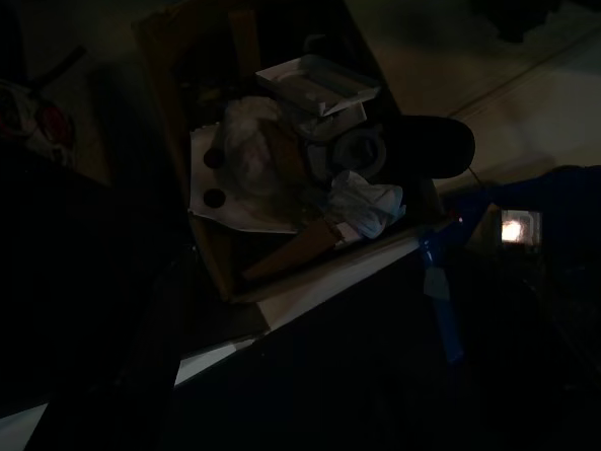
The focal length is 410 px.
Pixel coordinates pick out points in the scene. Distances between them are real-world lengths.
measured distance the spot at pixel (x=216, y=136) to the spot at pixel (x=332, y=281) = 11.1 inches
measured distance the spot at pixel (x=382, y=78) to the spot at pixel (x=106, y=90) = 20.8 inches
measured distance the spot at pixel (x=391, y=221) to the spot at pixel (x=214, y=257) = 8.6 inches
sensor-to-spot at pixel (x=216, y=136) distance = 20.9 inches
camera-to-spot at pixel (x=332, y=281) distance = 25.4 inches
lens-to-spot at pixel (x=106, y=90) distance = 29.7 inches
